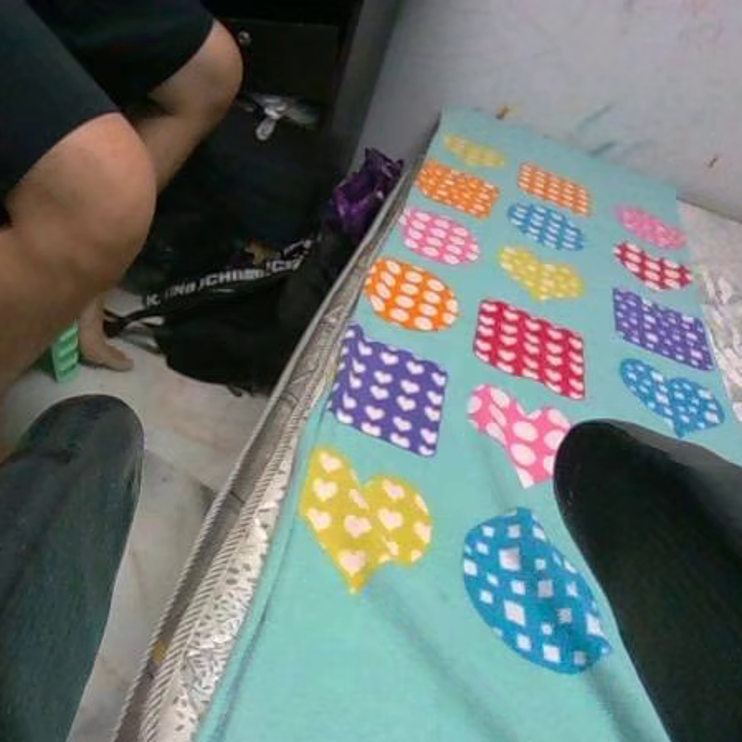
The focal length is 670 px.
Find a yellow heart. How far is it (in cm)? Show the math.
Position in the image: (366, 527)
Edge pixels: (322, 448), (399, 564)
Size in pixels = √((399 - 322)² + (564 - 448)²) = 139 px
Real size ≈ 12.0 cm
Depth = focal length × real size / size in pixels = 670 × 12.0 / 139 = 57.8 cm
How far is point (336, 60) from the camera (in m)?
1.069
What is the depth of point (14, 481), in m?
0.072
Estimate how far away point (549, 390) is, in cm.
74.6
